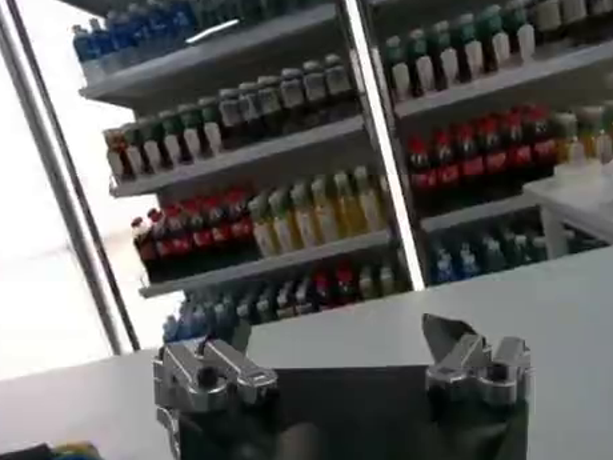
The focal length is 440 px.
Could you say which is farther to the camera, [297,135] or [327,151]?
[327,151]

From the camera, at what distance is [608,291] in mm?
473

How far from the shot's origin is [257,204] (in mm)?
1447

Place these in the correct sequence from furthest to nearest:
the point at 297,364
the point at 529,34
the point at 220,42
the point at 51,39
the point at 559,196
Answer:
the point at 51,39 > the point at 220,42 > the point at 529,34 > the point at 559,196 > the point at 297,364

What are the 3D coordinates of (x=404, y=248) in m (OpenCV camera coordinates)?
(0.281, 0.054, 1.252)

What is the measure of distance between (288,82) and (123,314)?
36.28 inches

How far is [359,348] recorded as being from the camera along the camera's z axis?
515mm

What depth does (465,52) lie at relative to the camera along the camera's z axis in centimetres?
127.0

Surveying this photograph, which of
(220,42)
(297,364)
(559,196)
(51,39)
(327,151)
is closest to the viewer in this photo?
(297,364)

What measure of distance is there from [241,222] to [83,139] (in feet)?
3.889

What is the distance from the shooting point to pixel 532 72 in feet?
4.007

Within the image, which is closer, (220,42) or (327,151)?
(220,42)

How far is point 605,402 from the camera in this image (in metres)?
0.317

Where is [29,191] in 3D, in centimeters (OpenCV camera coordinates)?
(-140.0, -19.5, 229.4)

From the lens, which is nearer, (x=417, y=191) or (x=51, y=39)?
(x=417, y=191)

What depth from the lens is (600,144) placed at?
1.211 meters

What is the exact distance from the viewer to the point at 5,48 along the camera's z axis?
209.9cm

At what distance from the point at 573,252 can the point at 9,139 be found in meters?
2.523

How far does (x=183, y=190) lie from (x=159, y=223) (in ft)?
0.958

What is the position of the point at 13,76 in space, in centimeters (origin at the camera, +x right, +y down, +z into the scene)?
(-137.5, -72.0, 213.7)

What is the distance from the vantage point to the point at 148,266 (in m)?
1.555

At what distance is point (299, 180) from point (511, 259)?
0.801 meters

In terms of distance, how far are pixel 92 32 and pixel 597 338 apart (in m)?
1.635
